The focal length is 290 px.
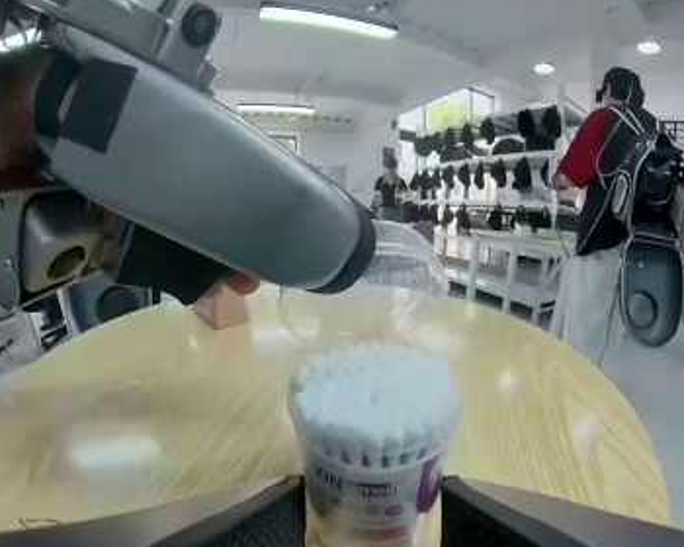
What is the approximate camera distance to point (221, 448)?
157mm

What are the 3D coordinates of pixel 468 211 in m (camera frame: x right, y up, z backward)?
(1.287, 0.676, -2.925)

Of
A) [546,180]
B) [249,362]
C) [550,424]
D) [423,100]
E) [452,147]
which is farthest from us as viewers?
[423,100]

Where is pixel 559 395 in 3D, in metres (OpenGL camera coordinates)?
(0.172, -0.091, -0.181)

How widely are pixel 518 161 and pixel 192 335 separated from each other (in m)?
2.765

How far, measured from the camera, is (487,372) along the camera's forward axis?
22.4cm

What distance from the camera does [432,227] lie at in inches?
97.75

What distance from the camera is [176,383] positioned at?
0.745 ft

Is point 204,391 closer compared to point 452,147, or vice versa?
point 204,391

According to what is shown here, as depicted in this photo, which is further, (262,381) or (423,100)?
(423,100)

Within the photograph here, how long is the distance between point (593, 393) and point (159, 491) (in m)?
0.317

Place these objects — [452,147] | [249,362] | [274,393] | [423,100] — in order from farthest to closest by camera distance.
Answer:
[423,100]
[452,147]
[249,362]
[274,393]

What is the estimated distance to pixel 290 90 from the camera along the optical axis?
162.26 inches

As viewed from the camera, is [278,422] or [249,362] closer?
[278,422]

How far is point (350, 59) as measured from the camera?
3427 millimetres

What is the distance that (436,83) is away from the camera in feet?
12.282

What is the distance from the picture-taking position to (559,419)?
157 millimetres

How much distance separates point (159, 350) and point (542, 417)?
360 mm

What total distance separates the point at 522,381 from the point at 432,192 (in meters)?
3.466

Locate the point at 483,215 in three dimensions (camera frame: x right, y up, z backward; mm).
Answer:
(1380, 613, -2750)

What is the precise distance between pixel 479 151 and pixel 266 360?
10.578 ft

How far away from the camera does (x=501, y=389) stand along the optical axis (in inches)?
7.82

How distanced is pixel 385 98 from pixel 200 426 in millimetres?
5191
